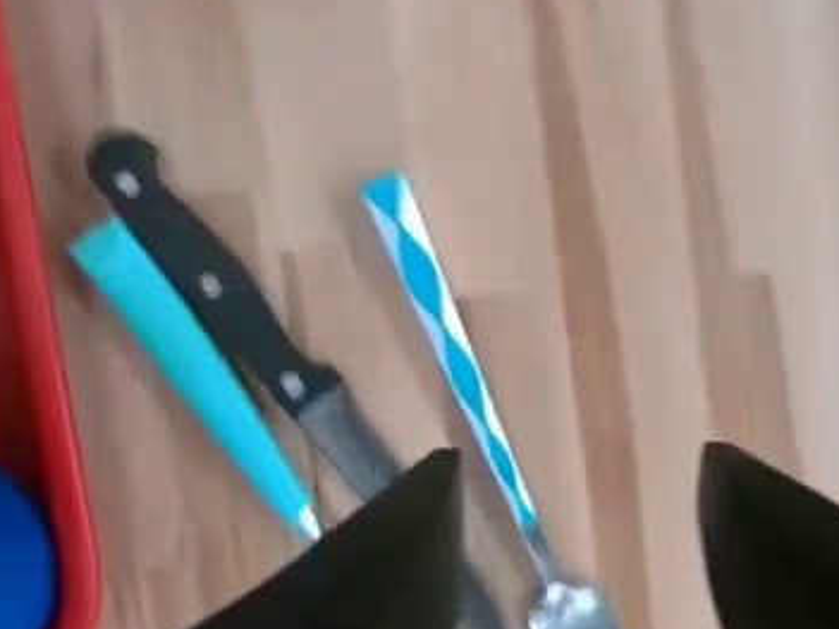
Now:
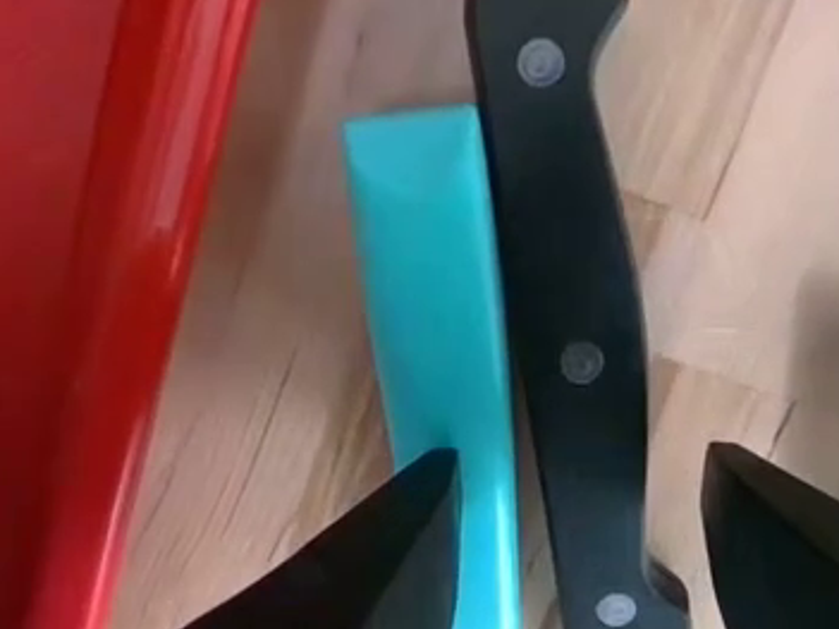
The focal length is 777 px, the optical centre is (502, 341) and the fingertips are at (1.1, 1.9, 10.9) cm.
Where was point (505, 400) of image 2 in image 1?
[198, 330]
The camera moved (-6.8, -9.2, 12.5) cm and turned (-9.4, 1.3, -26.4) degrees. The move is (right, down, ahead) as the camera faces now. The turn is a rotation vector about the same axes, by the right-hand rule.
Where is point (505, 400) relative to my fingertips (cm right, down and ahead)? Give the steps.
Match in image 1: (198, 330)
Lens distortion: small
Without the rotation = (198, 330) rotated by (9.4, -1.3, 26.4) degrees = (236, 60)
Disparity in y = 60 − 400 = -340 px
Pixels from centre = 60 − 341 = -281 px
Depth = (focal length × move down − pixels from centre × move ahead) ÷ disparity = (777 × (-9.2) − (-281) × 12.5) ÷ (-340) = (-7148.4 − (-3512.5)) ÷ (-340) = -3635.9 ÷ (-340) = 10.7 cm
Right of the camera = (x − centre x) × depth ÷ focal length = (505 − 502) × 10.7 ÷ 777 = 0.0 cm
Down from the camera = (y − centre y) × depth ÷ focal length = (400 − 341) × 10.7 ÷ 777 = 0.8 cm
Offset = (right, down, depth) − fingertips = (0.0, 0.8, 10.7) − (1.1, 1.9, 10.9) = (-1.1, -1.1, -0.2) cm
Between the fingers? maybe
